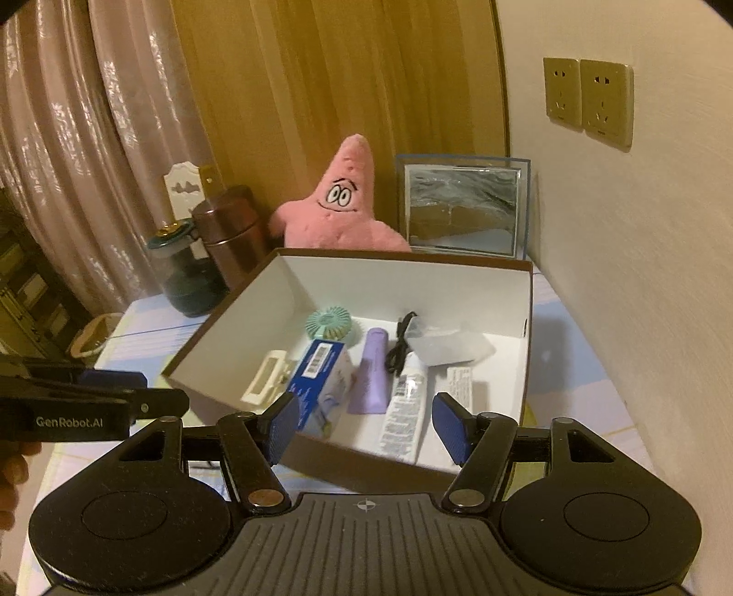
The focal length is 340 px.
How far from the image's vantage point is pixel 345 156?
1.530 ft

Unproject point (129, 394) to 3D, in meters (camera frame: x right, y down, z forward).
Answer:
(-0.131, 0.042, 0.155)

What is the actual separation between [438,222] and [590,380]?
33.4 centimetres

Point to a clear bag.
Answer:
[451, 351]

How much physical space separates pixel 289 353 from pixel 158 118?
136.3 centimetres

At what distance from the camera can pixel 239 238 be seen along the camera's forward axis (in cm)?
49.8

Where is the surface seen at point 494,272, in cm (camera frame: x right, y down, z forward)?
(14.2, -5.1, 35.7)

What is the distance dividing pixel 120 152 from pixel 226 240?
1284mm

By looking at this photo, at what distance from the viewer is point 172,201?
111.4 cm

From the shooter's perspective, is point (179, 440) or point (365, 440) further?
point (365, 440)

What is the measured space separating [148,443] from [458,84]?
58.5 centimetres

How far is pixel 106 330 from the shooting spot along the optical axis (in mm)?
1597

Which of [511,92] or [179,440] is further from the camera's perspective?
[511,92]

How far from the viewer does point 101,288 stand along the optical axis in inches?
63.07

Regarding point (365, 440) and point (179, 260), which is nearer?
point (365, 440)

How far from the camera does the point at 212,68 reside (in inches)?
15.60

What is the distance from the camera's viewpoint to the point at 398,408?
0.36 meters

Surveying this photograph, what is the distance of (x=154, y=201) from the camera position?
4.311 feet
